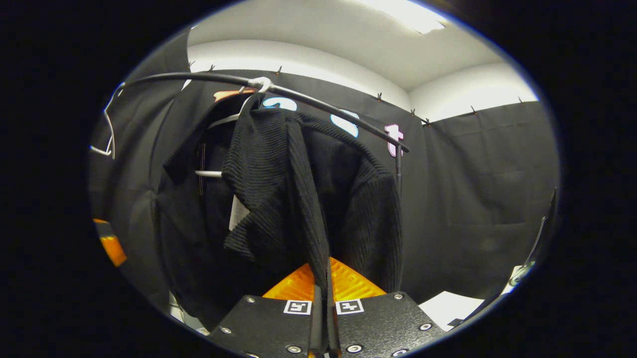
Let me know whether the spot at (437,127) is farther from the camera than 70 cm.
yes

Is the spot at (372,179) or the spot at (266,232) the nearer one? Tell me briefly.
Closer: the spot at (266,232)

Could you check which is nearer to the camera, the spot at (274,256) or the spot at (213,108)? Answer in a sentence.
The spot at (274,256) is closer.

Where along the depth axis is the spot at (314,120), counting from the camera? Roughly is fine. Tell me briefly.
Approximately 15 cm.

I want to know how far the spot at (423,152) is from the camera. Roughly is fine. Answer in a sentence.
Its depth is about 111 cm.

